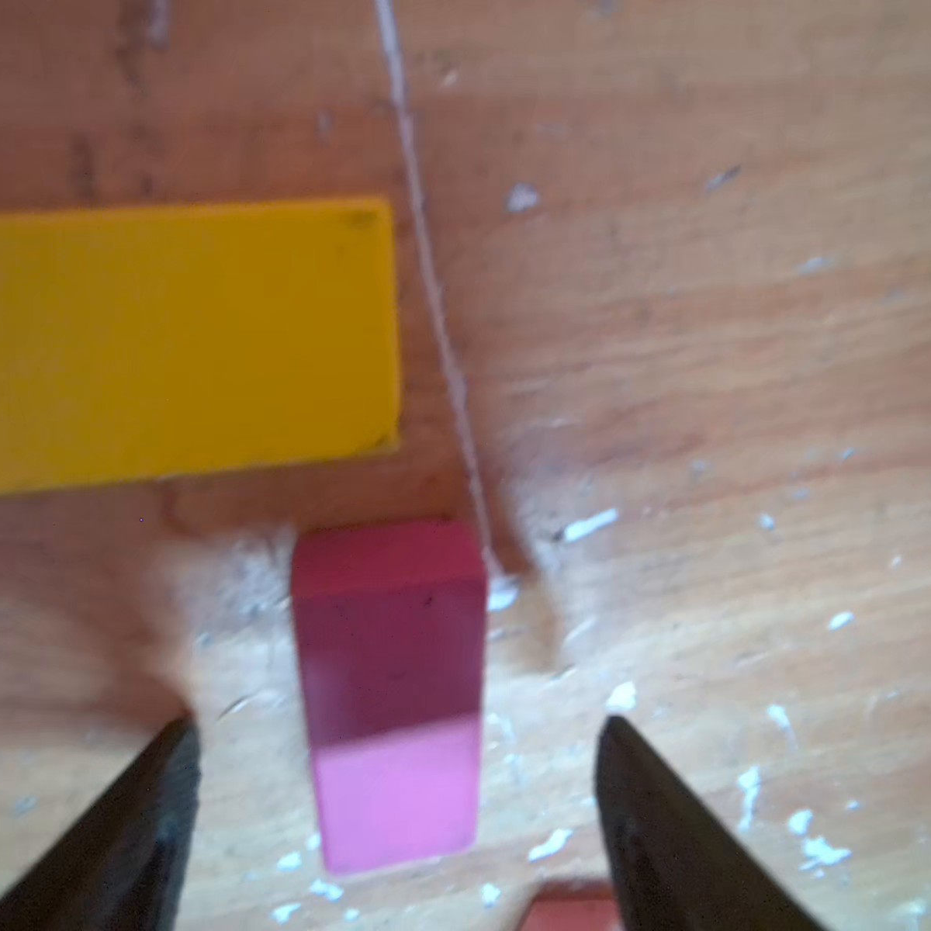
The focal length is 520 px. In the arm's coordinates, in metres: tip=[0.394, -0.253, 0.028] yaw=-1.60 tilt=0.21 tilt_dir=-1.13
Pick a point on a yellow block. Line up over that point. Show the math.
Yellow block: pixel (127, 346)
Spot straight below the gripper: (396, 745)
Gap right in the picture: about -0.032 m
Gap up in the picture: about 0.070 m
Picture right, in the arm's axes = (cos(yaw), sin(yaw)) = (cos(-1.60), sin(-1.60)) = (-0.029, -1.000)
Picture up, in the arm's axes = (-sin(yaw), cos(yaw)) = (1.000, -0.029)
Move = gap right * picture right + gap up * picture up = -0.032 * (-0.029, -1.000) + 0.070 * (1.000, -0.029) = (0.071, 0.030) m
Goal = tip + move = (0.394, -0.253) + (0.071, 0.030) = (0.465, -0.223) m
Distance to move = sqrt(0.071^2 + 0.030^2) = 0.077 m
Already lined up (within 0.02 m)? 0.077 >= 0.02, so no
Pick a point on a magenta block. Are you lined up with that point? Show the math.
Magenta block: pixel (389, 693)
Spot straight below the gripper: (396, 745)
Gap right in the picture: about -0.004 m
Gap up in the picture: about 0.022 m
Picture right, in the arm's axes = (cos(yaw), sin(yaw)) = (cos(-1.60), sin(-1.60)) = (-0.029, -1.000)
Picture up, in the arm's axes = (-sin(yaw), cos(yaw)) = (1.000, -0.029)
Move = gap right * picture right + gap up * picture up = -0.004 * (-0.029, -1.000) + 0.022 * (1.000, -0.029) = (0.022, 0.003) m
Goal = tip + move = (0.394, -0.253) + (0.022, 0.003) = (0.416, -0.250) m
Distance to move = sqrt(0.022^2 + 0.003^2) = 0.022 m
Lined up (within 0.02 m)? 0.022 >= 0.02, so no
